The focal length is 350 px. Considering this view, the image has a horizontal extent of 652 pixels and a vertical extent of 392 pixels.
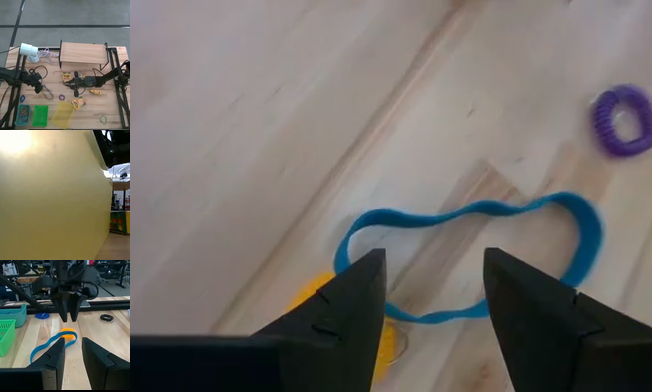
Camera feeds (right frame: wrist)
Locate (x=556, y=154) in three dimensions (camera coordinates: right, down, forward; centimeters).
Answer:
(10.2, -2.6, 21.2)

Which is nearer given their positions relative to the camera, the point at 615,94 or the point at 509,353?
the point at 509,353

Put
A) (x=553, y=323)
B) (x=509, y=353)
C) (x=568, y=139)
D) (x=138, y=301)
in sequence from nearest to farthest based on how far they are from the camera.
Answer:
(x=553, y=323) < (x=509, y=353) < (x=138, y=301) < (x=568, y=139)

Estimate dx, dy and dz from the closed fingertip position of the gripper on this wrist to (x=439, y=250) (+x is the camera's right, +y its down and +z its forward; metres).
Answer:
(0.011, 0.009, 0.074)

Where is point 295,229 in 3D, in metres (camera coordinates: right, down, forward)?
(-0.044, 0.015, 0.163)

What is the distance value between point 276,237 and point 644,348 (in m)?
0.144

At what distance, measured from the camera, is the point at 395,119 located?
0.603 ft

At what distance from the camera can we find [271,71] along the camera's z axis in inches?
6.61

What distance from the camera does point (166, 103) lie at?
0.153m

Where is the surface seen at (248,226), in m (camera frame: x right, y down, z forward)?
(-0.063, 0.014, 0.158)

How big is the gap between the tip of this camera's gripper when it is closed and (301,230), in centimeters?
7.9

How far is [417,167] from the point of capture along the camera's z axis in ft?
0.605

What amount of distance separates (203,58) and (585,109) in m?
0.221

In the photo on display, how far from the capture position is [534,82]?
214mm

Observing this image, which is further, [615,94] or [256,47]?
[615,94]

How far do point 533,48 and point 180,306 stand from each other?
0.768 ft

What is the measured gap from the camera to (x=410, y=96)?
18.8 centimetres

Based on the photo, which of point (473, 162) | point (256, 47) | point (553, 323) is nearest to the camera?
point (553, 323)

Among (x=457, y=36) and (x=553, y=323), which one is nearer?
(x=553, y=323)

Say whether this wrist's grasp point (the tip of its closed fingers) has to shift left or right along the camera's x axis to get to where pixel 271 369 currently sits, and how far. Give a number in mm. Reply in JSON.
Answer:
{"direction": "left", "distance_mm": 27}

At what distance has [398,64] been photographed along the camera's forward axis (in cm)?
18.8

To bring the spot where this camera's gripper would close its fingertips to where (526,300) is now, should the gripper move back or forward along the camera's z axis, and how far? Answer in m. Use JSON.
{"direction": "back", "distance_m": 0.032}

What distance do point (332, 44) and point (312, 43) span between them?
10 millimetres

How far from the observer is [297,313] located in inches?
2.58

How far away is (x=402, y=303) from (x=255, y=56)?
0.448ft

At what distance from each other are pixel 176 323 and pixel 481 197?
6.09 inches

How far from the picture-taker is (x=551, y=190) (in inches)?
8.21
